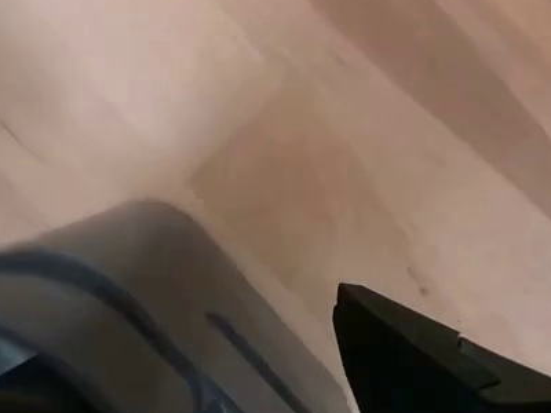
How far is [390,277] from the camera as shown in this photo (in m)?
0.158

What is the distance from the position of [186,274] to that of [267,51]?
0.261 feet

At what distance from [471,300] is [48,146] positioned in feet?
0.508

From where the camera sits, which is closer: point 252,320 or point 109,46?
point 109,46

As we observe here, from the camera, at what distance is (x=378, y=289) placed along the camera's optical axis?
0.522 ft

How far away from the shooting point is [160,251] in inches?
6.08

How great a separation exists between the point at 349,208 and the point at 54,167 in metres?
0.103

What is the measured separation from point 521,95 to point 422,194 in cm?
4.0

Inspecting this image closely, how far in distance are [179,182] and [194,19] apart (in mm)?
52

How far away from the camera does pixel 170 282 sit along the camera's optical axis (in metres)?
0.156

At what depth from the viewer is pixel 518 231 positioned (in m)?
0.155

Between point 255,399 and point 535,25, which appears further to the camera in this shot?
point 255,399

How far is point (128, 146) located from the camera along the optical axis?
0.148 meters

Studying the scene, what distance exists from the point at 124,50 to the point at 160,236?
0.207ft

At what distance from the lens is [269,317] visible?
0.161 meters

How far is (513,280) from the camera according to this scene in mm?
159

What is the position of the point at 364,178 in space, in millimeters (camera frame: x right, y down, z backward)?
(28, -9, -151)

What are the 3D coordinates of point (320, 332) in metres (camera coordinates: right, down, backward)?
(0.015, 0.045, -0.162)

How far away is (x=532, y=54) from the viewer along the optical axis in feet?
0.473

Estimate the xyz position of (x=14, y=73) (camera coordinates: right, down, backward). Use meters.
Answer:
(-0.089, -0.046, -0.143)
